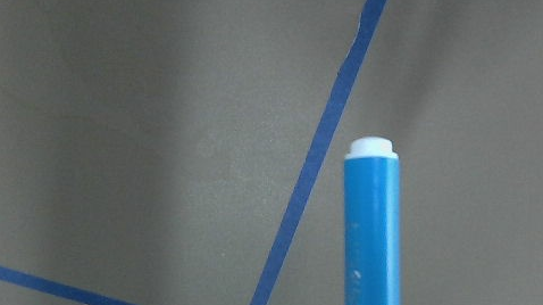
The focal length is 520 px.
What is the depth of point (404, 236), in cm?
32.4
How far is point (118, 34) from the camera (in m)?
0.27
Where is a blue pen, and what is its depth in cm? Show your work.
Pixel: (373, 163)
Endpoints: (346, 302), (399, 302)
Apparent size = 399 − 346 = 53 px
Physical size ≈ 1.3 cm
Distance from the camera = focal length × physical size ÷ apparent size = 520 × 1.3 ÷ 53 = 12.8 cm
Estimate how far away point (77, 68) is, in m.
0.28
